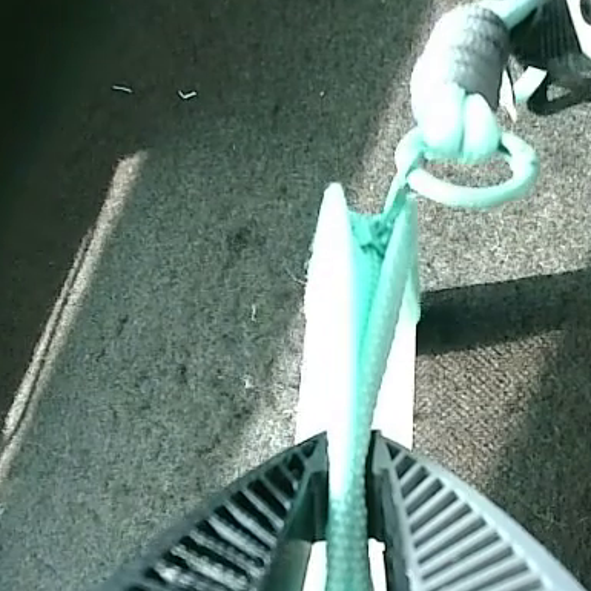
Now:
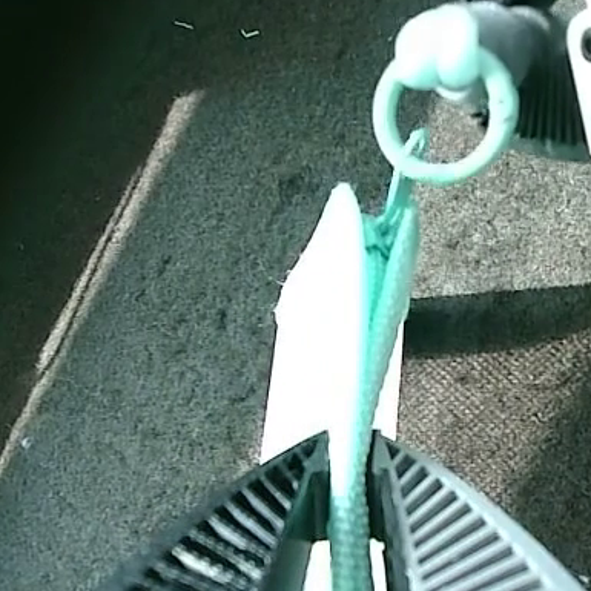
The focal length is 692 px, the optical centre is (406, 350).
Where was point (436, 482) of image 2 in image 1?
on the gripper
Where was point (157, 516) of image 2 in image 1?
hidden
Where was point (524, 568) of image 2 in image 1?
on the gripper
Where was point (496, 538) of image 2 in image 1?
on the gripper
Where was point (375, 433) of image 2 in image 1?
on the gripper
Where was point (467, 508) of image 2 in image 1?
on the gripper
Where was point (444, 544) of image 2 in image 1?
on the gripper
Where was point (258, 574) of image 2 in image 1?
on the gripper
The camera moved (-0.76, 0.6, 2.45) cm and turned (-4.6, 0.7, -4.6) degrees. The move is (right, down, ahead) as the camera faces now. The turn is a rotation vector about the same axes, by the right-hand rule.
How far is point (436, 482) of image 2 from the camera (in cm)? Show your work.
In image 1: it moves with the camera, so can't triangulate
Depth ≈ 11.6 cm
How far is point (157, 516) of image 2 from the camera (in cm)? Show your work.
In image 1: hidden, so can't triangulate
Depth ≈ 23.0 cm
